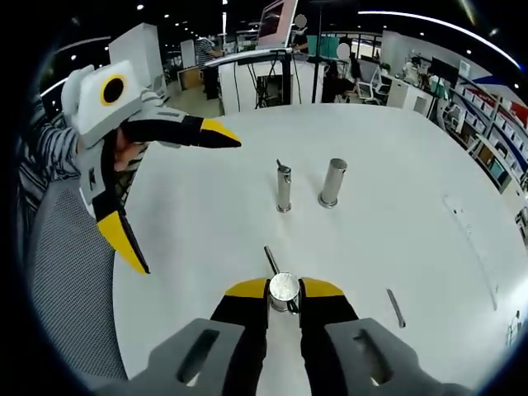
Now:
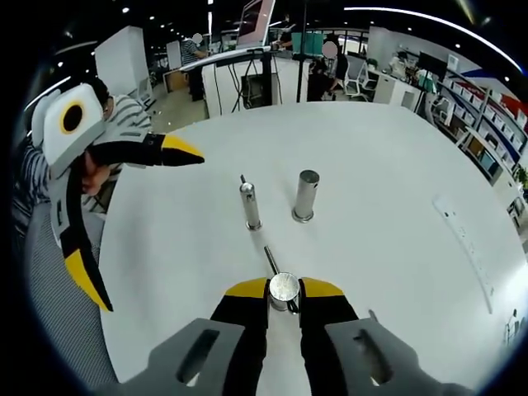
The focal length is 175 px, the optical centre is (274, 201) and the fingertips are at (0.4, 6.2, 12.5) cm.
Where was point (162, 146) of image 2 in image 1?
[201, 127]
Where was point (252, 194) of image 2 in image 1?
[289, 175]
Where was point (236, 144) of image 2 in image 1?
[261, 137]
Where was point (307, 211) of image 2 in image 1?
[333, 197]
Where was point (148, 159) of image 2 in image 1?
[184, 139]
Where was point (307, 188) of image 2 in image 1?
[336, 174]
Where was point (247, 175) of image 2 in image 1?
[280, 160]
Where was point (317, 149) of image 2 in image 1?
[337, 145]
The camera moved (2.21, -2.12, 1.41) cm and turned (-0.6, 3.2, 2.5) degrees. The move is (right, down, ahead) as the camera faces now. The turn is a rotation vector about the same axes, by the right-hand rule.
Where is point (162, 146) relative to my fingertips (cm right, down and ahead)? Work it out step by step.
Same point in image 1: (201, 127)
Lens distortion: too large to triangulate
Depth ≈ 13.5 cm
Right of the camera ≈ -10.8 cm
Down from the camera ≈ -5.3 cm
Offset = (right, down, depth) − fingertips = (-10.8, -5.3, 13.5) − (0.4, 6.2, 12.5) = (-11.2, -11.5, 1.0) cm
Is that point where the fingertips would close? no
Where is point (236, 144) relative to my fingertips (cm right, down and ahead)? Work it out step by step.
Same point in image 1: (261, 137)
Lens distortion: too large to triangulate
Depth ≈ 31.4 cm
Right of the camera ≈ -7.3 cm
Down from the camera ≈ -10.9 cm
Offset = (right, down, depth) − fingertips = (-7.3, -10.9, 31.4) − (0.4, 6.2, 12.5) = (-7.7, -17.1, 18.9) cm
Is that point where the fingertips would close? no
